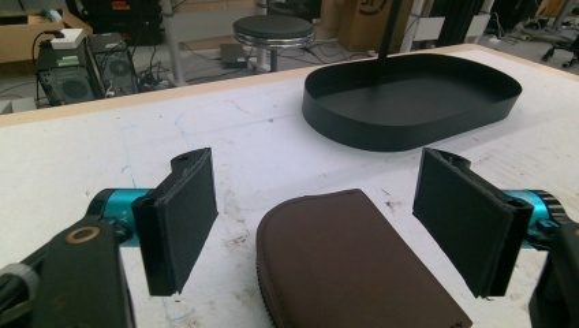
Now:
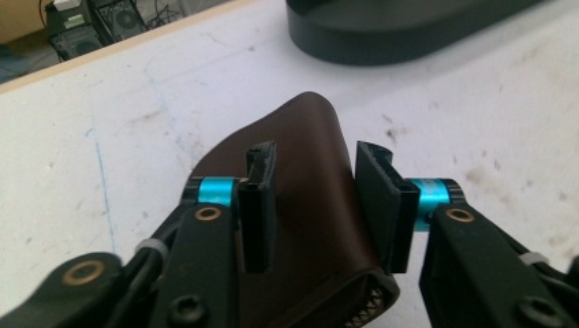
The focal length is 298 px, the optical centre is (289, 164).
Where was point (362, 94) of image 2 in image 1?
[365, 171]
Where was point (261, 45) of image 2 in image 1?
[279, 119]
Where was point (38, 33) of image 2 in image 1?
[18, 63]
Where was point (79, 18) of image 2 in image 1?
[74, 59]
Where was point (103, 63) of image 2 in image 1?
[134, 110]
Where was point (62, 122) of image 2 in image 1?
[96, 156]
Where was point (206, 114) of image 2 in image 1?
[235, 168]
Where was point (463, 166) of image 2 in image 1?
hidden
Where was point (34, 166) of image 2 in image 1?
[70, 192]
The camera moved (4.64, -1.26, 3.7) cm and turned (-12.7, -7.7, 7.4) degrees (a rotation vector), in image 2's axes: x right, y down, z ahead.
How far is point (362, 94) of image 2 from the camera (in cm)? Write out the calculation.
In image 1: (365, 171)
Lens distortion: small
Corrected for the turn = (365, 171) rotated by (12.7, 7.7, -7.4) degrees = (408, 90)
Shift in x = 408 - 362 = 46 px
Pixels from centre = 408 - 289 = 119 px
Depth = (focal length · move right - pixels from centre · move ahead) / shift = (298 · 4.64 - 119 · 3.7) / 46 = (1382.72 - 440.3) / 46 = 942.42 / 46 = 20.5 cm
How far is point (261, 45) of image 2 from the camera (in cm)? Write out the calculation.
In image 1: (279, 119)
Lens distortion: small
Corrected for the turn = (279, 119) rotated by (12.7, 7.7, -7.4) degrees = (309, 47)
Shift in x = 309 - 261 = 48 px
Pixels from centre = 309 - 289 = 20 px
Depth = (focal length · move right - pixels from centre · move ahead) / shift = (298 · 4.64 - 20 · 3.7) / 48 = (1382.72 - 74) / 48 = 1308.72 / 48 = 27.3 cm
